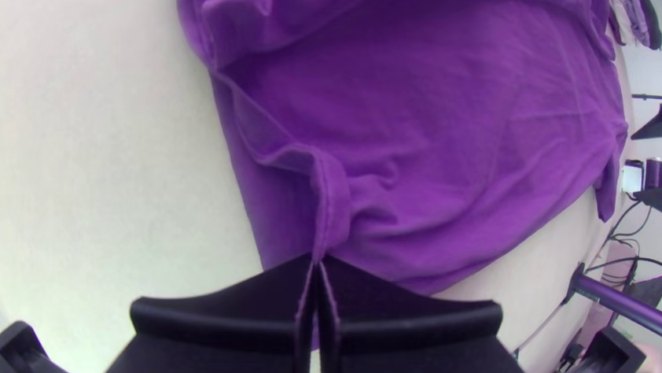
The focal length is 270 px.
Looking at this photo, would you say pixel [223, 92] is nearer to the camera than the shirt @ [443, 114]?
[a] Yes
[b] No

a

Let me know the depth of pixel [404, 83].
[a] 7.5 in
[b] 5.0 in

b

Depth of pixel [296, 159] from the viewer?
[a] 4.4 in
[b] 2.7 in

a

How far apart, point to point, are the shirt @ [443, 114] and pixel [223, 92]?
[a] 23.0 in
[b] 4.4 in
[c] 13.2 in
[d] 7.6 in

b

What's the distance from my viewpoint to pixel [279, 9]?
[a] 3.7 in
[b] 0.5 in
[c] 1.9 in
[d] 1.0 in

a

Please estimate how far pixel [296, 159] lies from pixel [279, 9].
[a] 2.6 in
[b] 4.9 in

a

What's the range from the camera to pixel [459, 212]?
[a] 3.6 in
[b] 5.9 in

b

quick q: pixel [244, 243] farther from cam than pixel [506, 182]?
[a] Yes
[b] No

b

